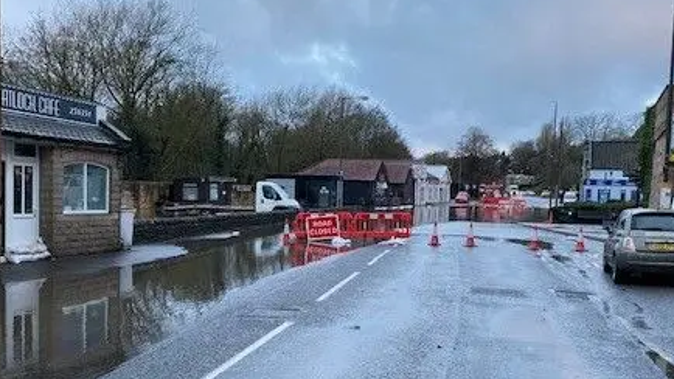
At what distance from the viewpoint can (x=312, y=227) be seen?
27972 millimetres

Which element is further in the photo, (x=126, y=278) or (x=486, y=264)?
(x=486, y=264)

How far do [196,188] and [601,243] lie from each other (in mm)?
21349

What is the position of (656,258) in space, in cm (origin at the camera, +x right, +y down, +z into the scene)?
(624, 135, 1554)

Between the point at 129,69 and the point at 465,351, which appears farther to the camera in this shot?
the point at 129,69

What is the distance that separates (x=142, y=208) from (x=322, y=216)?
44.5 feet

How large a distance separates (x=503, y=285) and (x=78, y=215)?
34.9 ft

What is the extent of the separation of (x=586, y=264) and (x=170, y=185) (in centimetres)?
2667

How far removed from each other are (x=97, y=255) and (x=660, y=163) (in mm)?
25693

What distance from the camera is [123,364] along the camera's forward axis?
8185 millimetres

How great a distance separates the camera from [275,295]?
43.3 feet

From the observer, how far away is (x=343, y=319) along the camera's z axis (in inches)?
427

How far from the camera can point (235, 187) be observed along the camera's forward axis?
5035 centimetres

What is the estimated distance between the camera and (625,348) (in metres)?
9.25

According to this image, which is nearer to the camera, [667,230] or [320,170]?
[667,230]

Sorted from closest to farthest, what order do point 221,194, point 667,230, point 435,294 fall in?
point 435,294
point 667,230
point 221,194

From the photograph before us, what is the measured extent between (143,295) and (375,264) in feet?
21.9

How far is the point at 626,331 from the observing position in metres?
10.4

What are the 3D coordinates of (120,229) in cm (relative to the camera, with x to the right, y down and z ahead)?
(-586, 107, 2145)

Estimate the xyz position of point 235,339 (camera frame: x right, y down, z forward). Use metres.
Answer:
(-1.20, 1.77, 9.40)

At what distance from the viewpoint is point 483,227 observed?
37.6m

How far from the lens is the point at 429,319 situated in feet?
35.8

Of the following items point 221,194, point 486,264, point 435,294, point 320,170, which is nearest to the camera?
point 435,294
